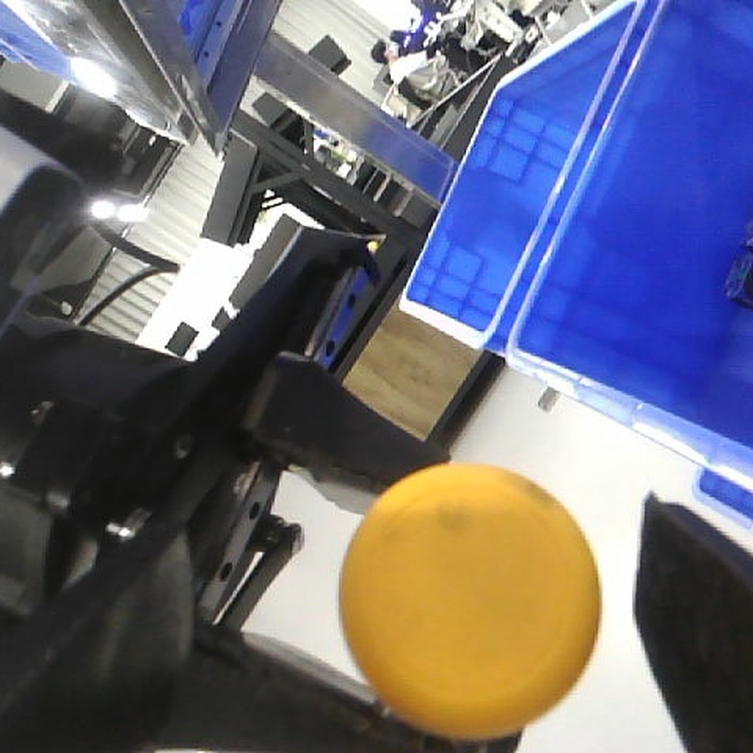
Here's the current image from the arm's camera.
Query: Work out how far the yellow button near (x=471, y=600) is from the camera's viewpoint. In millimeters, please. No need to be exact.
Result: 110 mm
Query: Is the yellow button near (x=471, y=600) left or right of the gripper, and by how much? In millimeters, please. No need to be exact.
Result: Right 7 mm
